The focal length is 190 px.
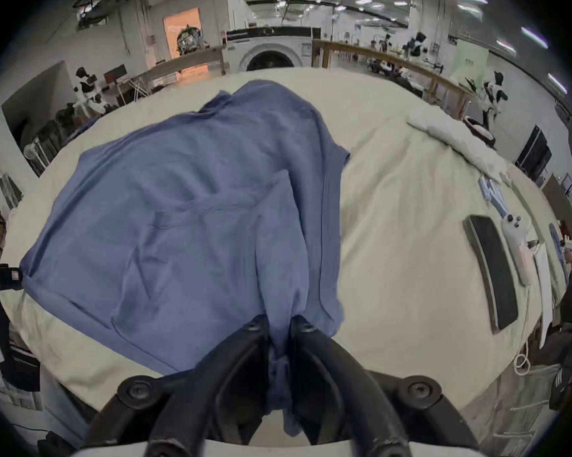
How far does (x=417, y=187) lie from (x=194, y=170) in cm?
31.2

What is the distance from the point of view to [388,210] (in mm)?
190

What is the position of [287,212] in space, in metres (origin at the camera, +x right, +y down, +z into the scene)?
(0.001, -0.019, 0.217)

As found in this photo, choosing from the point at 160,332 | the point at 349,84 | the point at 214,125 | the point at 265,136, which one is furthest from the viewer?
the point at 349,84

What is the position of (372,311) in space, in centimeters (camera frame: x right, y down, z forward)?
(7.3, 6.8, 13.5)

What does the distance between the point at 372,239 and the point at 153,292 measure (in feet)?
0.808

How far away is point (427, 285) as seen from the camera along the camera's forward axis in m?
0.144

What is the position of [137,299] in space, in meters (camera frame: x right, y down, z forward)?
(-0.175, 0.083, 0.163)

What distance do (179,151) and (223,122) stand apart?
0.096m

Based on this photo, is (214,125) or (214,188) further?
(214,125)

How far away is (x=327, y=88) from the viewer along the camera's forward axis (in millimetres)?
434

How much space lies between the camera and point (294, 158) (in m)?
0.221

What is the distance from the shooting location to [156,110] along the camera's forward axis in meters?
0.420

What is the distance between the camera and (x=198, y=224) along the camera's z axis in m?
0.223

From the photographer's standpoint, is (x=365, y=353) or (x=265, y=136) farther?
(x=265, y=136)

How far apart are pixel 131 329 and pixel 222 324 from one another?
12.2cm

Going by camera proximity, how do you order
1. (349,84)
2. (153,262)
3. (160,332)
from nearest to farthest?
(160,332) < (153,262) < (349,84)

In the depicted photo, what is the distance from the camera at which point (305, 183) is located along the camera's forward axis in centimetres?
19.7

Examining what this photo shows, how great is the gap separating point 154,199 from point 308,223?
19.8 cm

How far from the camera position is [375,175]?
221mm

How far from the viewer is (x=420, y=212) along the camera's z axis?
0.191 m

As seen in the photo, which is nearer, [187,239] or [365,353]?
[365,353]

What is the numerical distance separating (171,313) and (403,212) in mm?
283
